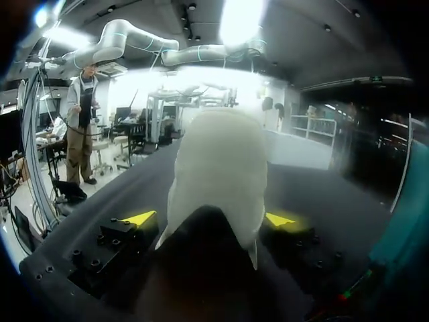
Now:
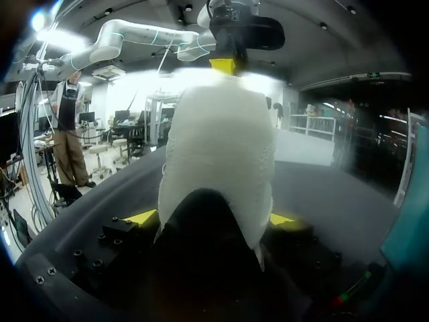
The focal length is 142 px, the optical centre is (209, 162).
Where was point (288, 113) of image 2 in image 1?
[289, 114]
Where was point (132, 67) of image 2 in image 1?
[134, 64]
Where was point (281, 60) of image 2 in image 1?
[283, 61]
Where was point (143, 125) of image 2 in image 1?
[144, 123]
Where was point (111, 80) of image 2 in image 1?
[113, 77]
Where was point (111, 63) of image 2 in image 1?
[114, 60]
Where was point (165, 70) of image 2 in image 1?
[167, 68]
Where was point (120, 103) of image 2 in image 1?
[121, 100]
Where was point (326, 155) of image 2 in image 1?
[325, 159]
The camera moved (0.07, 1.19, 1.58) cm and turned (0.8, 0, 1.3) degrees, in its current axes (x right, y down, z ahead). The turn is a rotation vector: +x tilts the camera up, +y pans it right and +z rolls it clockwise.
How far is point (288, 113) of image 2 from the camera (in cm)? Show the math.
Same point in image 1: (289, 114)
Lens distortion: too large to triangulate
Estimated depth ≈ 439.8 cm
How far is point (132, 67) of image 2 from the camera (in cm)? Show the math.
Same point in image 1: (134, 64)
Lens distortion: too large to triangulate
Estimated depth ≈ 375.1 cm
